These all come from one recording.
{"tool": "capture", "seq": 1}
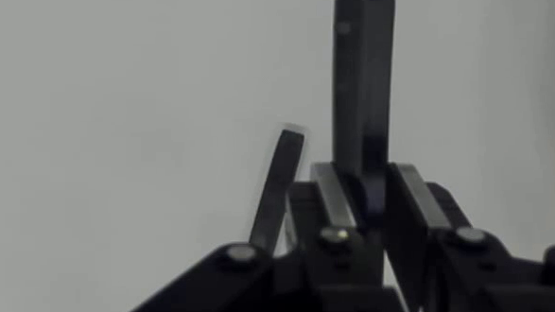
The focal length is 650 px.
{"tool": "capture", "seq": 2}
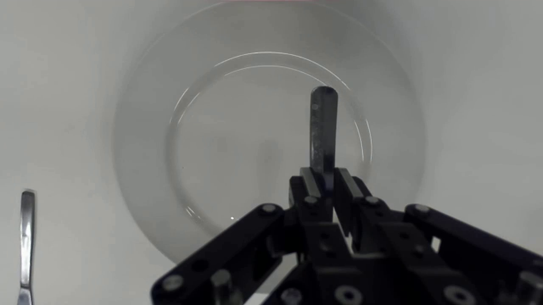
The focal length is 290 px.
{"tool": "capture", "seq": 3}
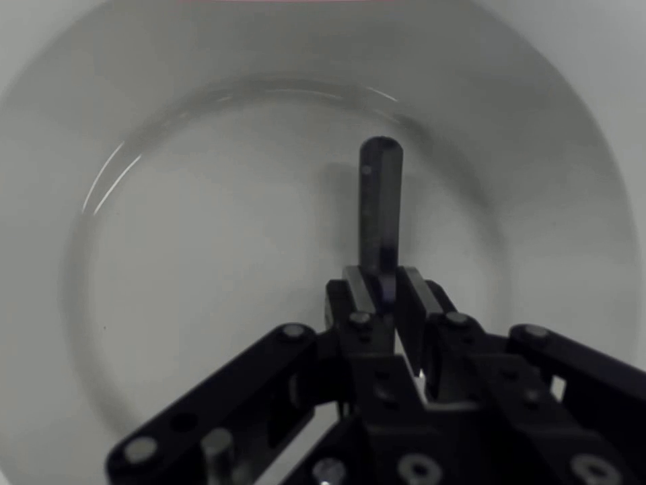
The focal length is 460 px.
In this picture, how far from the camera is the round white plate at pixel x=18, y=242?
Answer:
About 173 mm
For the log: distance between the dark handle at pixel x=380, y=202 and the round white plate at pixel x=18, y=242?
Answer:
About 141 mm
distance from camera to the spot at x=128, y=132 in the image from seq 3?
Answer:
About 178 mm
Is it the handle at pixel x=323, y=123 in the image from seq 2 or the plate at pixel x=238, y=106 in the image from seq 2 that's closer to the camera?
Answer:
The handle
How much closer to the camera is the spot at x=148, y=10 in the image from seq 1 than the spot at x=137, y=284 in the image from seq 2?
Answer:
41 mm
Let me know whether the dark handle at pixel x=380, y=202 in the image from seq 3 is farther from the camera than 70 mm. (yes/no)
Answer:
Yes
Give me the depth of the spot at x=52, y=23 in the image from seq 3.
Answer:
About 182 mm
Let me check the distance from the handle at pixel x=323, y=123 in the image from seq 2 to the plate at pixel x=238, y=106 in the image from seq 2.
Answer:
About 102 mm
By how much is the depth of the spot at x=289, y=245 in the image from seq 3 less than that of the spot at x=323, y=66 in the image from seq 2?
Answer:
46 mm
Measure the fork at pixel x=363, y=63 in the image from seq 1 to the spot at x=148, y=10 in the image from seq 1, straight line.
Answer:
About 133 mm
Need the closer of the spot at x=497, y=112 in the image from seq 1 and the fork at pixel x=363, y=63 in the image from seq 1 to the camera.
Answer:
The fork at pixel x=363, y=63 in the image from seq 1
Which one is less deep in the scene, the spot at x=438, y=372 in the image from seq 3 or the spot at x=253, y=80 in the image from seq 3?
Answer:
The spot at x=438, y=372 in the image from seq 3
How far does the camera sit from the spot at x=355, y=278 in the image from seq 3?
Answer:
About 155 mm
